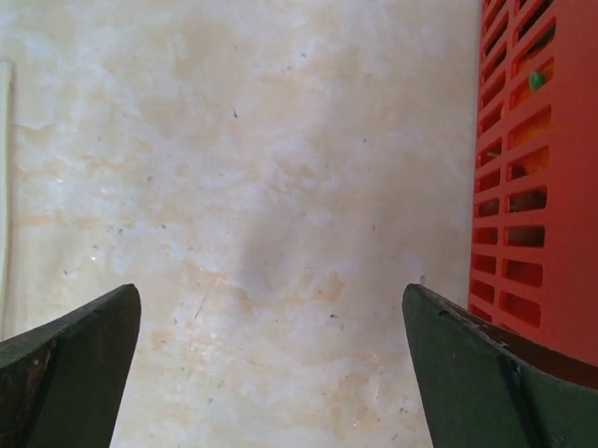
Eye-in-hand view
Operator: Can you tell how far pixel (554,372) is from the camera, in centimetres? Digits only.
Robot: 7.9
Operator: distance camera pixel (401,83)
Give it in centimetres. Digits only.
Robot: 27.7
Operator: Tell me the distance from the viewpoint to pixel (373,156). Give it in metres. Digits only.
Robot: 0.277
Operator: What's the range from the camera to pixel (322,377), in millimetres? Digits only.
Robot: 275
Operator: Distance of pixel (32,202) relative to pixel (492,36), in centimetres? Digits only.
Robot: 29.6
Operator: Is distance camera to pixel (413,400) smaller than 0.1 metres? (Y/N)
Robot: N.
